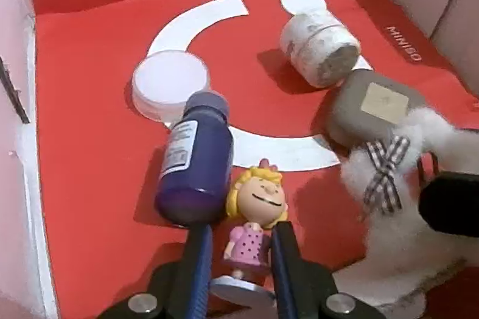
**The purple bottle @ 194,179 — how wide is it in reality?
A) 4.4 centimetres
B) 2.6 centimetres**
B) 2.6 centimetres

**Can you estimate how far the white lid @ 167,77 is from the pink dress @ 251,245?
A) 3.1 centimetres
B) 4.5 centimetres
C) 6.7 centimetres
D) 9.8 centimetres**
D) 9.8 centimetres

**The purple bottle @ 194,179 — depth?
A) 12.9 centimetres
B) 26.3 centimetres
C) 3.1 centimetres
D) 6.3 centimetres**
A) 12.9 centimetres

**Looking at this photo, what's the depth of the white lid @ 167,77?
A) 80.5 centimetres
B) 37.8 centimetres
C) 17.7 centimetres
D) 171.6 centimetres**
C) 17.7 centimetres

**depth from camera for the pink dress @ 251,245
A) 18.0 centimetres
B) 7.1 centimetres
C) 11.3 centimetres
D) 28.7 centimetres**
C) 11.3 centimetres

